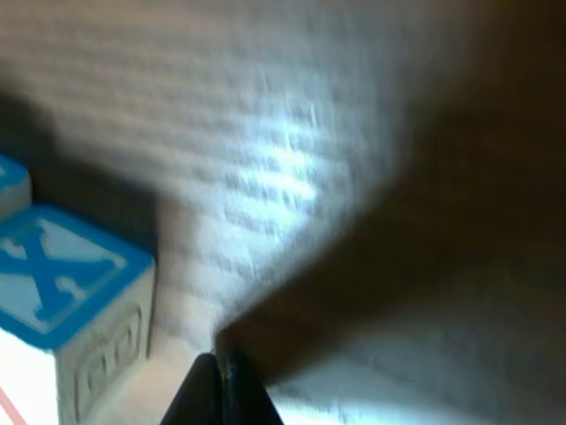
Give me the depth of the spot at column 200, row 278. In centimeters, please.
8.8 centimeters.

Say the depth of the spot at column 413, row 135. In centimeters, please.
Around 6.4 centimeters.

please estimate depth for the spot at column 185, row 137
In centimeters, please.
The camera is 7.6 centimeters from the spot at column 185, row 137.

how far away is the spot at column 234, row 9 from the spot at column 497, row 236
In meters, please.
Somewhere around 0.045 meters.

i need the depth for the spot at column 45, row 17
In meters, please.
0.076 meters, roughly.

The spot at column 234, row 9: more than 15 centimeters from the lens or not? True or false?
false

